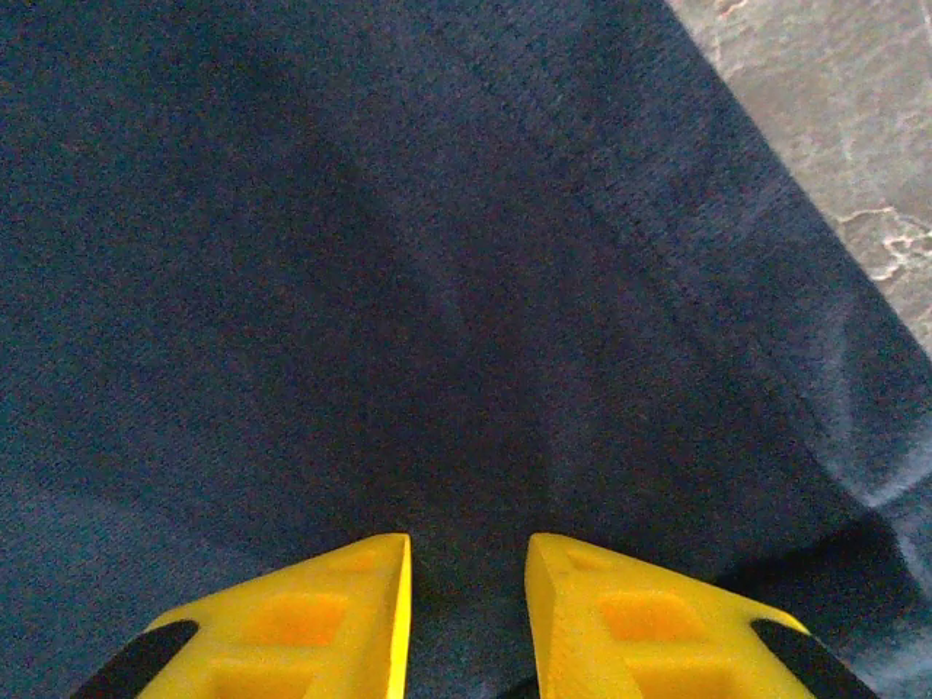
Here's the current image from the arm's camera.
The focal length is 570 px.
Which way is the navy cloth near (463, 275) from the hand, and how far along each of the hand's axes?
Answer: 0.1 inches to the left, 1.8 inches up and 0.4 inches forward.
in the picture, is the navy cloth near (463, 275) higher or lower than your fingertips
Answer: Higher.
